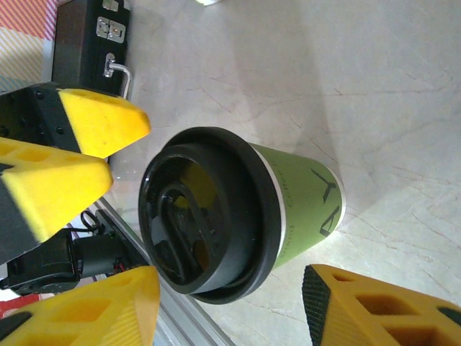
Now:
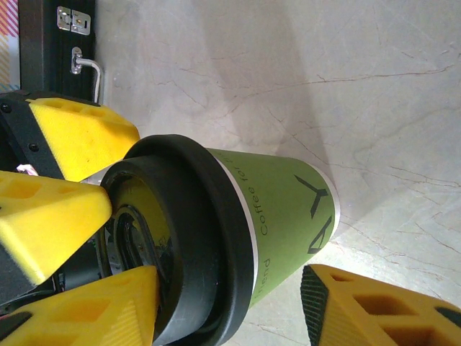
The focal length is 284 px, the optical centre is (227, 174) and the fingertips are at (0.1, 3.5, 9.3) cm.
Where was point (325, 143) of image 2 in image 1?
[339, 146]
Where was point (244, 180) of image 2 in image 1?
[275, 165]
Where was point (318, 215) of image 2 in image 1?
[329, 201]
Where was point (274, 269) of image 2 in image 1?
[296, 237]
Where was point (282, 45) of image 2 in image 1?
[305, 63]
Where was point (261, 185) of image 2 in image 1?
[286, 170]
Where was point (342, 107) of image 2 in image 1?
[354, 116]
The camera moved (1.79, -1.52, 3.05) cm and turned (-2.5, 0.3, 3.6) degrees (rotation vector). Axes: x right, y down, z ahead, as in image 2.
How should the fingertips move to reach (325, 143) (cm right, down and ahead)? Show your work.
Match in image 1: (339, 146)
Lens distortion: small
Corrected for the turn = (339, 146) rotated by (2.5, -0.3, -3.6) degrees = (336, 127)
Shift in y = 127 - 143 = -16 px
Pixels from centre = 127 - 174 = -47 px
Depth = (focal length · move down - pixels from centre · move ahead) / shift = (284 · (-1.52) - (-47) · 3.05) / (-16) = (-431.68 - (-143.35)) / (-16) = -288.33 / (-16) = 18.0 cm
Right of the camera = (x - centre x) · depth / focal length = (325 - 227) · 18.0 / 284 = 6.2 cm
Down from the camera = (y - centre y) · depth / focal length = (143 - 174) · 18.0 / 284 = -2.0 cm
From the fingertips = (right, down, depth) - fingertips = (6.2, -2.0, 18.0) - (0.1, 3.5, 9.3) = (6.1, -5.5, 8.7) cm
Between the fingers? no
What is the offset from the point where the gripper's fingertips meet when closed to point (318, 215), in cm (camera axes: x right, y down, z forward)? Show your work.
Match in image 1: (329, 201)
Lens distortion: small
Corrected for the turn = (329, 201) rotated by (2.5, -0.3, -3.6) degrees = (328, 182)
Shift in y = 182 - 215 = -33 px
Pixels from centre = 182 - 174 = 8 px
Depth = (focal length · move down - pixels from centre · move ahead) / shift = (284 · (-1.52) - 8 · 3.05) / (-33) = (-431.68 - 24.4) / (-33) = -456.08 / (-33) = 13.8 cm
Right of the camera = (x - centre x) · depth / focal length = (318 - 227) · 13.8 / 284 = 4.4 cm
Down from the camera = (y - centre y) · depth / focal length = (215 - 174) · 13.8 / 284 = 2.0 cm
From the fingertips = (right, down, depth) - fingertips = (4.4, 2.0, 13.8) - (0.1, 3.5, 9.3) = (4.3, -1.5, 4.5) cm
Between the fingers? no
